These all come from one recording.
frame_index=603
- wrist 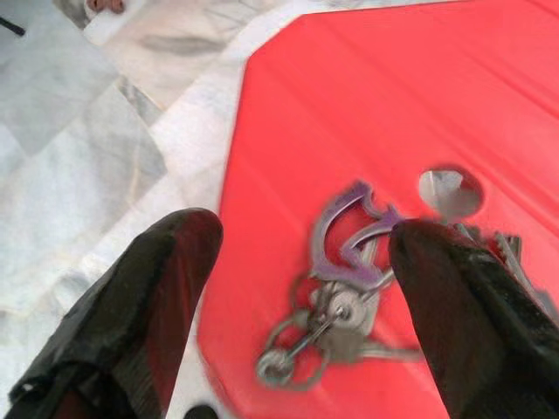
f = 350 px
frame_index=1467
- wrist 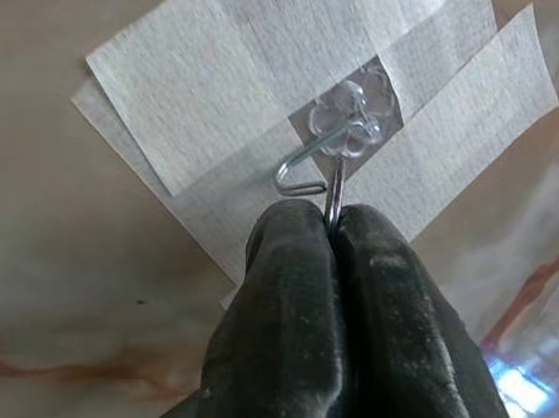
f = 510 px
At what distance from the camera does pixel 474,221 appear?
About 15.6 centimeters from the camera.

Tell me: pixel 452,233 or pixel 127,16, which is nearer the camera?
That would be pixel 127,16.

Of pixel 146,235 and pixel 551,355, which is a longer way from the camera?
That would be pixel 551,355.

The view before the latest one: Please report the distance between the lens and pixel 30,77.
I'd say 94.7 centimeters.

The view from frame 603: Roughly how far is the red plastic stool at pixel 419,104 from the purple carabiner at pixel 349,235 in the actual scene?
Close to 9.0 centimeters.

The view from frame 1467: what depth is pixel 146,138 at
Around 10.3 centimeters.

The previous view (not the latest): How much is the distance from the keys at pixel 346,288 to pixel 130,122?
Looks like 79.1 centimeters.

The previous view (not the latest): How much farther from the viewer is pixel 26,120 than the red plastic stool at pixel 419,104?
70.4 centimeters more distance.

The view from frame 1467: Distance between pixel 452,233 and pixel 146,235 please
Around 9.2 centimeters, point to point.

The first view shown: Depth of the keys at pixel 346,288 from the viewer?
I'd say 17.2 centimeters.

